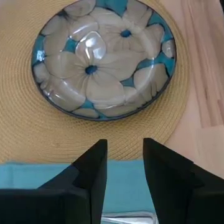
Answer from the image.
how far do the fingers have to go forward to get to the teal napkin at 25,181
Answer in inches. 4.7 in
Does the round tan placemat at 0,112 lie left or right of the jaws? Left
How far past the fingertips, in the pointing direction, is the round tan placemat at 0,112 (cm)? 19.5 cm
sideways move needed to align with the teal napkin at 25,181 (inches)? 4.6 in left
